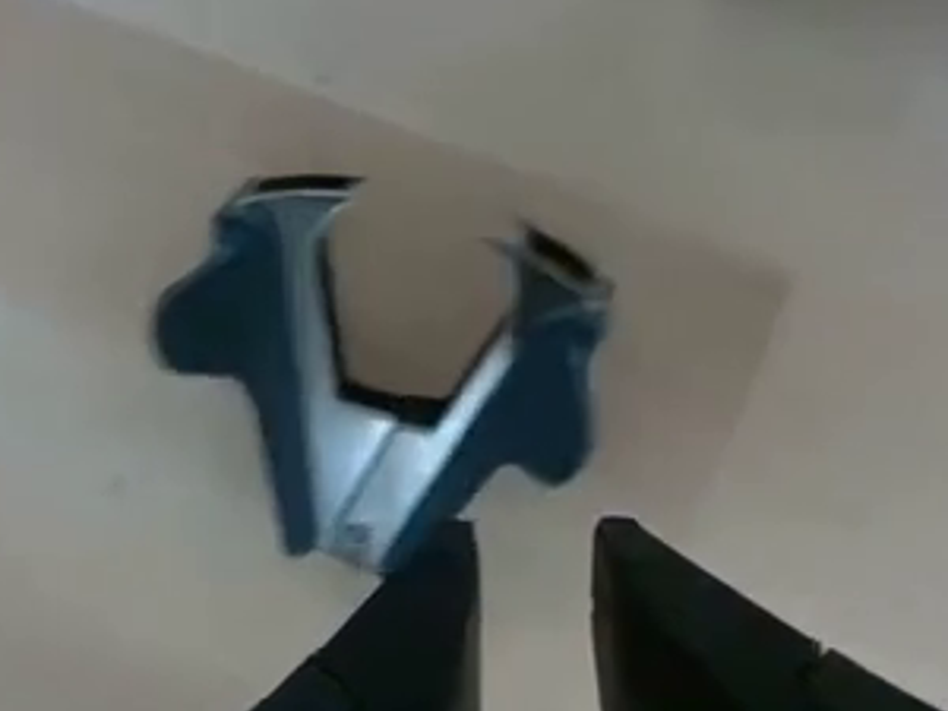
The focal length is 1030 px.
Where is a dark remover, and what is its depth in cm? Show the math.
Pixel: (383, 409)
Opposite edges: (152, 318), (593, 440)
Span in the image = sqrt((593 - 152)**2 + (440 - 318)**2) = 458 px
Physical span ~ 6.3 cm
Distance = focal length * physical span / span in the image = 1030 * 6.3 / 458 = 14.2 cm
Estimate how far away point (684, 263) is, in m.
0.138
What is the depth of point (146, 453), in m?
0.155
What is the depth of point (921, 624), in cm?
14.8
